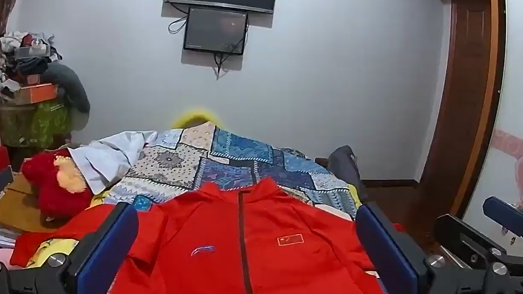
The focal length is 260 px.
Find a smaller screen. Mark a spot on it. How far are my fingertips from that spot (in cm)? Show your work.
Where the fingertips would meet: at (246, 198), depth ≈ 13.1 cm
Smaller screen: at (216, 30), depth ≈ 163.0 cm
Forward = object depth - fingertip depth = 163.0 - 13.1 = 149.9 cm
Right of the fingertips ≈ -20.2 cm
Down from the fingertips ≈ -69.6 cm
Distance = sqrt(forward^2 + right^2 + down^2) = sqrt(149.9^2 + (-20.2)^2 + (-69.6)^2) = 166.5 cm
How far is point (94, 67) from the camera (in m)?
1.645
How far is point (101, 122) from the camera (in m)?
1.765
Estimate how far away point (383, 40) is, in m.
1.852
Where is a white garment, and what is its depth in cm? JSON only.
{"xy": [115, 154], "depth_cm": 87.2}
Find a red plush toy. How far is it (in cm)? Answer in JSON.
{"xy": [55, 184], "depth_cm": 58.9}
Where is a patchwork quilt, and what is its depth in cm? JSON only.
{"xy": [246, 154], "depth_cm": 107.9}
